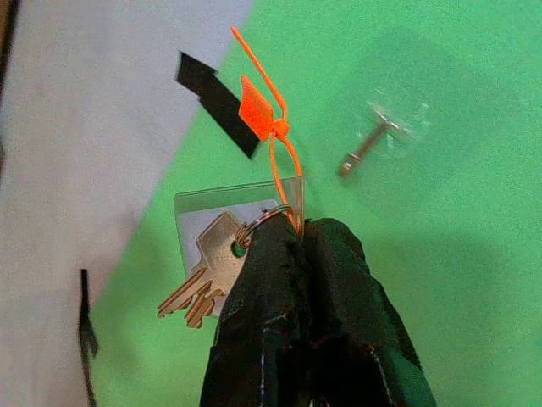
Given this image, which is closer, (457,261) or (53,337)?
(457,261)

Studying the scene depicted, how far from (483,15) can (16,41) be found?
0.488 meters

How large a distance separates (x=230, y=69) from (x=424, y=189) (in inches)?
4.36

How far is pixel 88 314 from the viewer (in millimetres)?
273

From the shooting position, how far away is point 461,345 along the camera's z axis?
0.107 meters

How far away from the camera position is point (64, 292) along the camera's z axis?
305 millimetres

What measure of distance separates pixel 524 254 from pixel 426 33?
0.075 metres

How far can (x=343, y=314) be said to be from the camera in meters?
0.063

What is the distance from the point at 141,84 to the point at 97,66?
2.77 inches

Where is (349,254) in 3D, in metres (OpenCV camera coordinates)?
(0.018, 0.013, 0.080)

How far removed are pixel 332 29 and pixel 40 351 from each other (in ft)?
1.299

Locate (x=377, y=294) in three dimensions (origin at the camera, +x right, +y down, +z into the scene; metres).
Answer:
(0.021, 0.019, 0.069)

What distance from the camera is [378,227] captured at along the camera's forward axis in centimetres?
12.2

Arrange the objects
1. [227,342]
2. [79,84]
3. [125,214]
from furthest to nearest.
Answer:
[79,84] > [125,214] > [227,342]

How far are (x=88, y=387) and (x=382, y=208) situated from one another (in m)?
0.278

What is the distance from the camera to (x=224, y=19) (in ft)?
0.579

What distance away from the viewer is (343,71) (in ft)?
0.429

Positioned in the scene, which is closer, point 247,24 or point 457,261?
point 457,261

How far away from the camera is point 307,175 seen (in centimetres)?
13.9

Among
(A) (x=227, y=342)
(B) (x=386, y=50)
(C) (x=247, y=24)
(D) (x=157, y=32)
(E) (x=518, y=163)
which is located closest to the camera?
(A) (x=227, y=342)

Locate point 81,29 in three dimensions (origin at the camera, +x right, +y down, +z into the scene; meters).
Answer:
(-0.161, -0.144, 0.289)

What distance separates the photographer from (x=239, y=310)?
6.6cm

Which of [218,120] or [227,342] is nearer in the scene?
[227,342]
